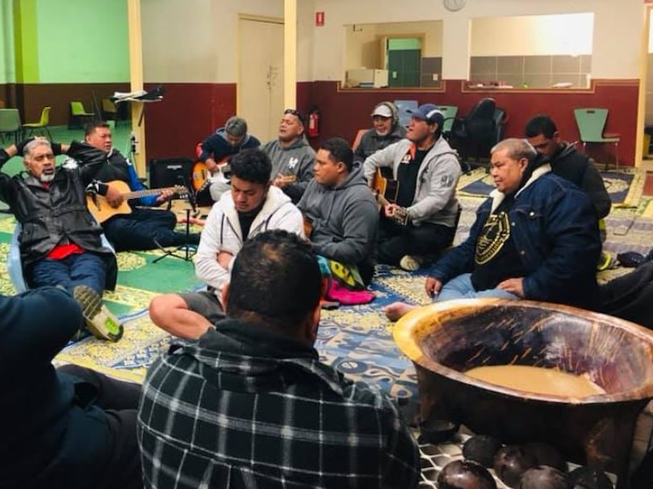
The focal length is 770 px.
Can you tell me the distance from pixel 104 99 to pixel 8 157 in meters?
10.3

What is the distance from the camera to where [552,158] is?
476 cm

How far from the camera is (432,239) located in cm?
533

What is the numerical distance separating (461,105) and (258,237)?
33.1 ft

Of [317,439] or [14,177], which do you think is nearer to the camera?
[317,439]

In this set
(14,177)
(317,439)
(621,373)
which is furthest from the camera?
(14,177)

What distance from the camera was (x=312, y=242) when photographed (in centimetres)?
468

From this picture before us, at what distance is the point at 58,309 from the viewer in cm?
179

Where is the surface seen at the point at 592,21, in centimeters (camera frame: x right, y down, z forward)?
(370, -310, 1071)

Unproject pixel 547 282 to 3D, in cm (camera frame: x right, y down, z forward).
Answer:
(96, 17, 334)

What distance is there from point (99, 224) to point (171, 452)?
3.80 meters

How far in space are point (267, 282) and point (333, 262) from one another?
9.69 feet

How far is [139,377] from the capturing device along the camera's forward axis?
3.39 m

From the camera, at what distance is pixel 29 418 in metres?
1.81

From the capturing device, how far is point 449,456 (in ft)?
8.63

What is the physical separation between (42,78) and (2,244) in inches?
322

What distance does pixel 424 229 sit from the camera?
17.5 feet

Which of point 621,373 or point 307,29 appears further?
point 307,29

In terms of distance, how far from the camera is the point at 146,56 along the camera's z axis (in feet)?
34.4

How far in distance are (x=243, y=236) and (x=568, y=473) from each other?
2.04 meters

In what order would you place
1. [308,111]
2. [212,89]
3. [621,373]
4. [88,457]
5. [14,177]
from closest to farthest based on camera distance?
1. [88,457]
2. [621,373]
3. [14,177]
4. [212,89]
5. [308,111]

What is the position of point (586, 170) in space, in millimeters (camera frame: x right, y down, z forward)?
(1608, -459, 4775)

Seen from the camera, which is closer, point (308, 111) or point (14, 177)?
point (14, 177)
